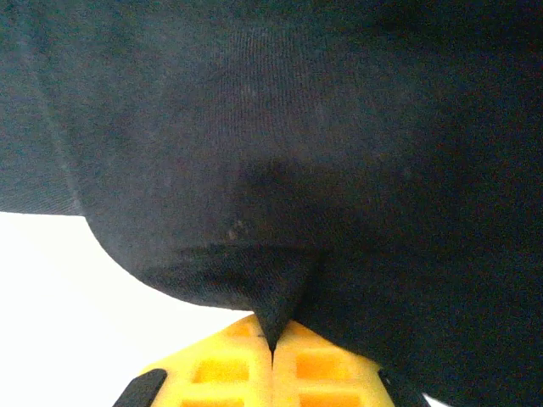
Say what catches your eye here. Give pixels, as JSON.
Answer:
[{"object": "black t-shirt", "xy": [271, 289]}]

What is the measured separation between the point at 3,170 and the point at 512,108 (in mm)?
151

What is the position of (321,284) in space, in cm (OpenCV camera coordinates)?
(1.4, 2.2, 9.4)

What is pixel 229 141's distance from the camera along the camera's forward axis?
0.313 ft

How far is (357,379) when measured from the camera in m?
0.060

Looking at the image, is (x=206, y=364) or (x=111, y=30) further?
(x=111, y=30)

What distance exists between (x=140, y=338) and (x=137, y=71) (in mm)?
85

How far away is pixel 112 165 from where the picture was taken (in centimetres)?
10.4

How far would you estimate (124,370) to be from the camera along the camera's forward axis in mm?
110

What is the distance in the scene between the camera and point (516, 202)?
3.49 inches

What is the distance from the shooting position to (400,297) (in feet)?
0.292

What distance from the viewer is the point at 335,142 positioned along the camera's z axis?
0.302 ft

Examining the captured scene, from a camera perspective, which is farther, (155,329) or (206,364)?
(155,329)

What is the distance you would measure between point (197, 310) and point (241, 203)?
3.9cm

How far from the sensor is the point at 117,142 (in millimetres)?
104

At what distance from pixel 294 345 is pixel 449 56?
85mm

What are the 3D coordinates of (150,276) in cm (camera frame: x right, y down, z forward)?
(-3.7, 2.2, 10.3)
